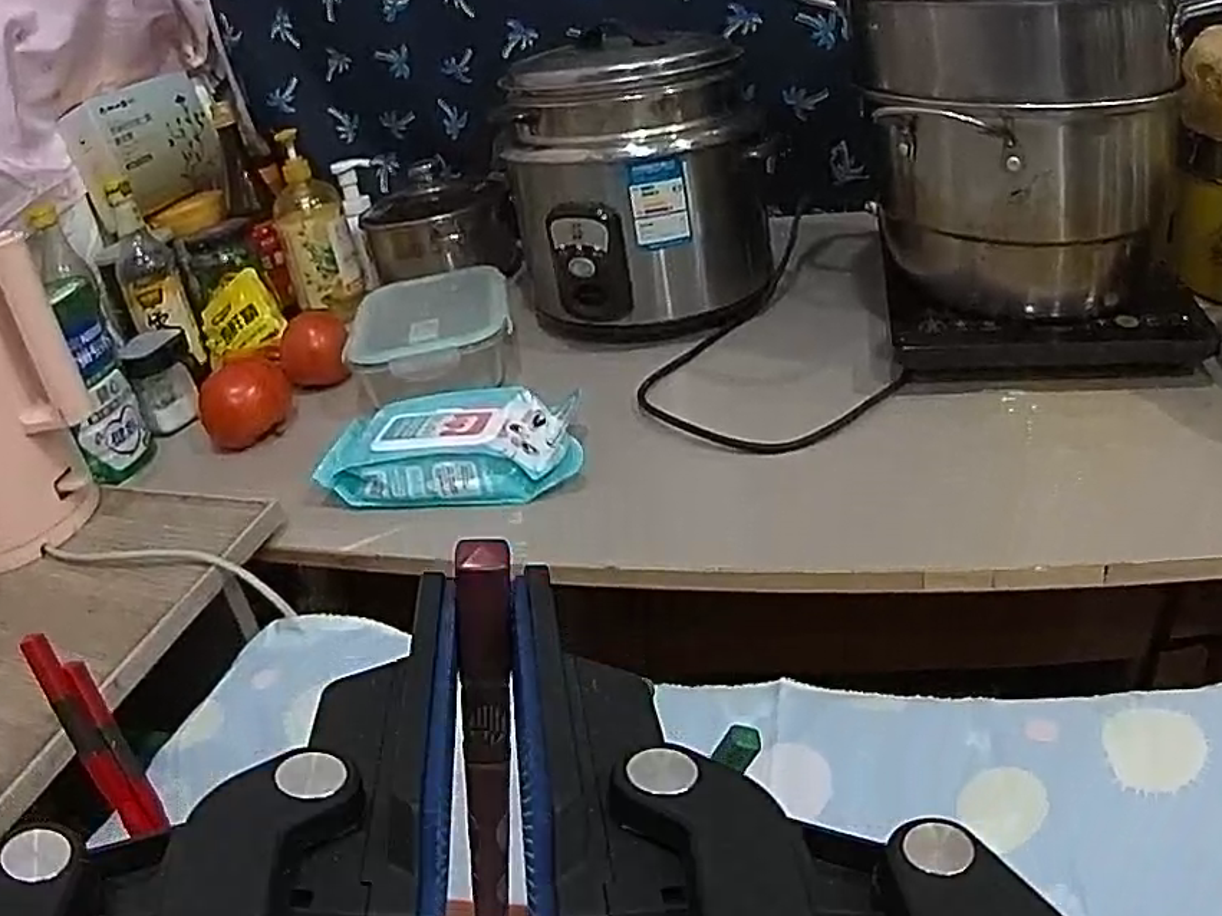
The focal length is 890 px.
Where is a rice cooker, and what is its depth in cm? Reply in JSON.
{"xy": [625, 207], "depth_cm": 75.0}
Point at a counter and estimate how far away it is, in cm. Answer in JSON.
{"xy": [912, 478], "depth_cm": 54.3}
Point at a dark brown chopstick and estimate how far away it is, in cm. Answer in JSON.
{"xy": [484, 708], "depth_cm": 11.6}
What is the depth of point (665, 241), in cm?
76.2
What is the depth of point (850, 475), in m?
0.57
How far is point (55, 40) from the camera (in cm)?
92.3
